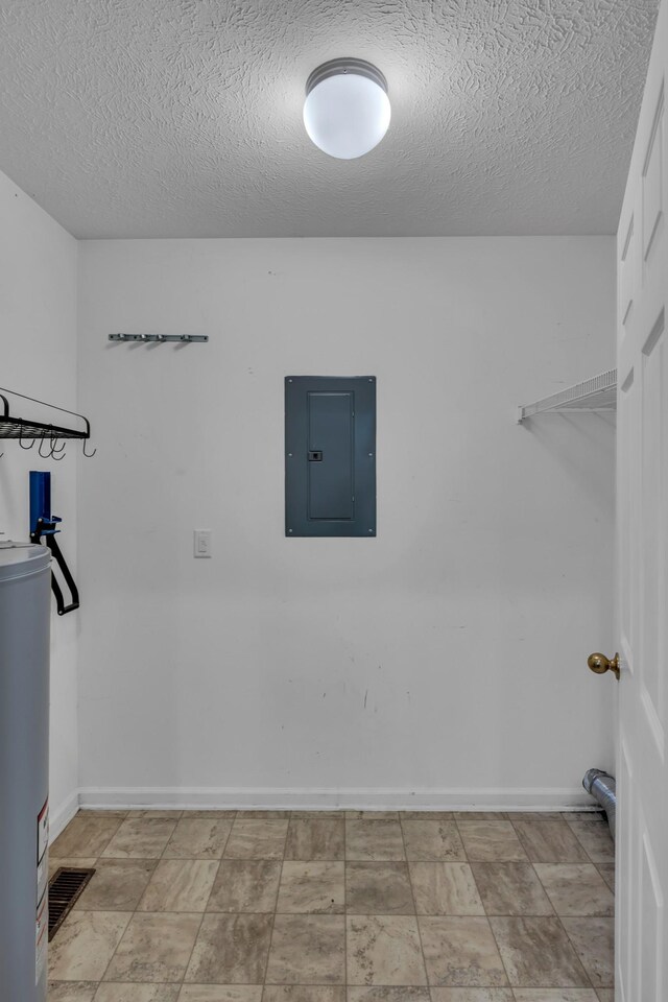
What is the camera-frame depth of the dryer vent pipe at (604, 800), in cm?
232.6
